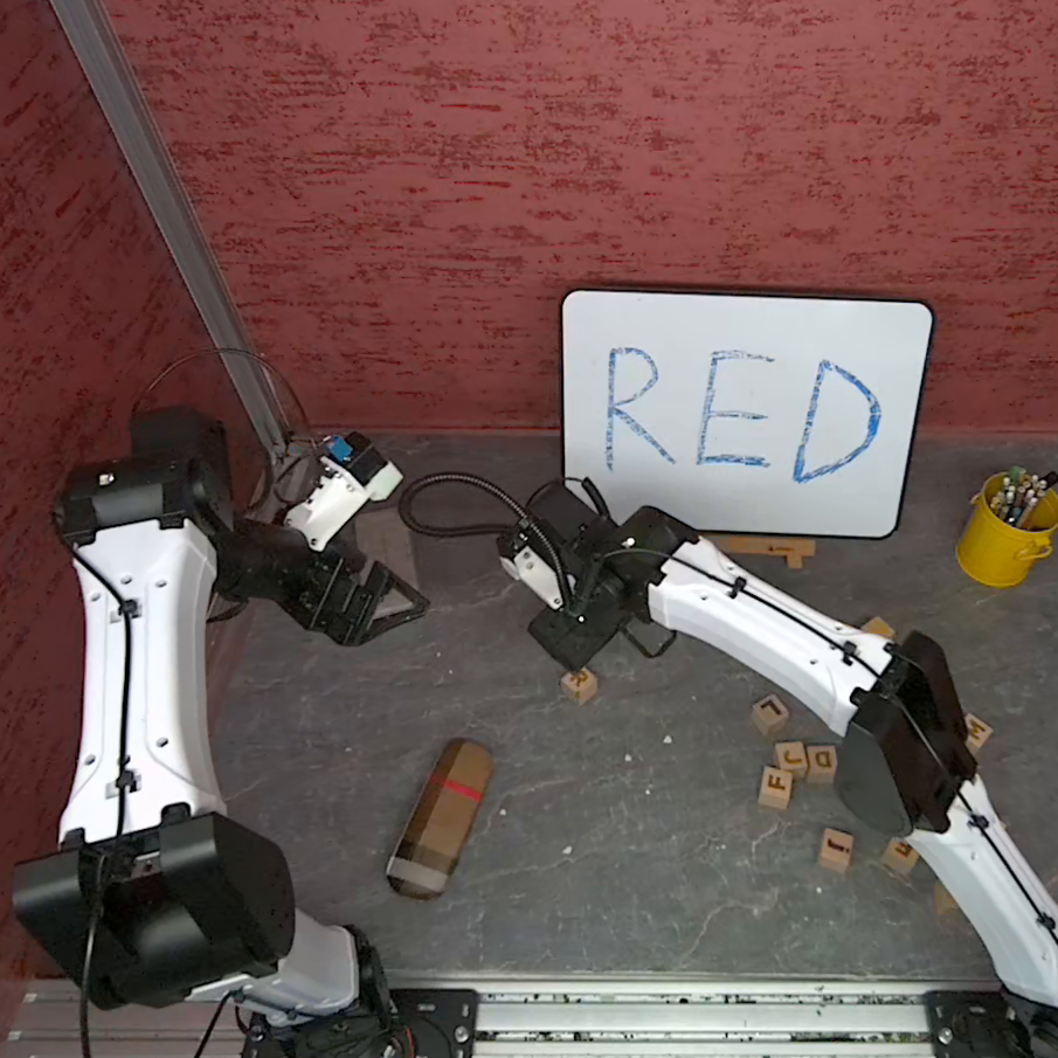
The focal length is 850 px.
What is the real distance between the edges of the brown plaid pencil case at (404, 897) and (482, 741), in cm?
16.5
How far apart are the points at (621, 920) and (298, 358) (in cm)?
83.8
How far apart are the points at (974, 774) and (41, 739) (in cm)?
82.3
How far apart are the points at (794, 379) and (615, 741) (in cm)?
45.8
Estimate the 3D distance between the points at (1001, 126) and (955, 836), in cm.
73.5
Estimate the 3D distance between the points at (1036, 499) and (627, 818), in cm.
56.0
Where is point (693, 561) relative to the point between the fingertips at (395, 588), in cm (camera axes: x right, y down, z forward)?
25.6, -2.9, -9.8
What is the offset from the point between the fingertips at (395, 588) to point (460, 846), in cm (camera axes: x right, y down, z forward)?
3.5, 26.6, 10.1
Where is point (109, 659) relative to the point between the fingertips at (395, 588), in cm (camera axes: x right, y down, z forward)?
-6.6, 1.3, -29.3
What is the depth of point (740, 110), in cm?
89.4
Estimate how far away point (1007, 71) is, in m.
0.867
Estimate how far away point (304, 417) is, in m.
1.254
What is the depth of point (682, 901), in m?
0.832
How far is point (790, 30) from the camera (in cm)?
83.4
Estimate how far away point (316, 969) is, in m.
0.600
